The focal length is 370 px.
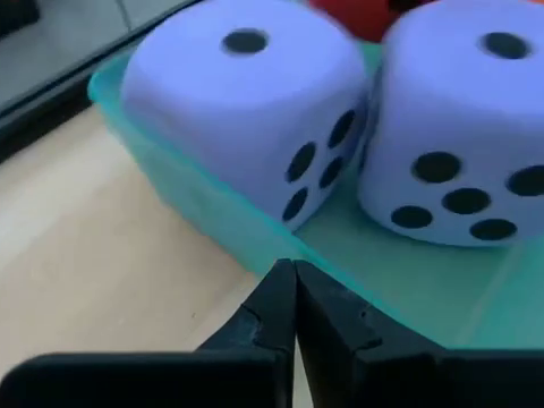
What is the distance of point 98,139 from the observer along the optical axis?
0.22 m

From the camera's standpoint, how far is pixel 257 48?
0.435 feet

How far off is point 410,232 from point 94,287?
15.1 centimetres

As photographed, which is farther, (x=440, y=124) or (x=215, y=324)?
(x=215, y=324)

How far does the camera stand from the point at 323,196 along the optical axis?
183 millimetres

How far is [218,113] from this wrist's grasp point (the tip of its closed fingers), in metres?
0.06

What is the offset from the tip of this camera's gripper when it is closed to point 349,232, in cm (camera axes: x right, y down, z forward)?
(3.2, -0.6, 7.3)

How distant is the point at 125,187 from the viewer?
0.662 ft

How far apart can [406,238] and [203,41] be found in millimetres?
128

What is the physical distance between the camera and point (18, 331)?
0.513 ft

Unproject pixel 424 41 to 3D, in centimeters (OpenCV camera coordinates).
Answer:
(5.7, -6.0, 13.8)

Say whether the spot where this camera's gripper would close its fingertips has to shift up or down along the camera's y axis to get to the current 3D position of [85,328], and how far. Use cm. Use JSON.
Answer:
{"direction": "down", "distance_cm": 3.5}

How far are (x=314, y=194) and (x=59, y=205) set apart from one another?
5.42 inches

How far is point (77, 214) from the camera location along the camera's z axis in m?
0.19

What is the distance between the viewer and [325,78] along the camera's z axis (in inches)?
4.99

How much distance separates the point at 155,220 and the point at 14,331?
0.260ft

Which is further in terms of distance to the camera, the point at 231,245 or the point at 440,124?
the point at 231,245

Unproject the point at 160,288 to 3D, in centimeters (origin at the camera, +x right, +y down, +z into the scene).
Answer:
(-5.2, 3.9, 16.8)

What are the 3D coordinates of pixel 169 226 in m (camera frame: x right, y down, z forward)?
(-0.053, 0.011, 0.187)

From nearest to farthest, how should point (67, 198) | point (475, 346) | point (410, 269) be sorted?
point (475, 346)
point (410, 269)
point (67, 198)

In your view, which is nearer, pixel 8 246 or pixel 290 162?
pixel 290 162

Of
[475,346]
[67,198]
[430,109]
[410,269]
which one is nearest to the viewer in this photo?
[430,109]

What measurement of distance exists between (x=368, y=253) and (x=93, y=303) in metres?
0.13

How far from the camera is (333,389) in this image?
6.9 cm

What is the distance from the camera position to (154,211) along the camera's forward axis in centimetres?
19.2

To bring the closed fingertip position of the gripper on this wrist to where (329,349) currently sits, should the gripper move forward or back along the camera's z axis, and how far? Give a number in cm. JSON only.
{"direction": "back", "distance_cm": 3.9}
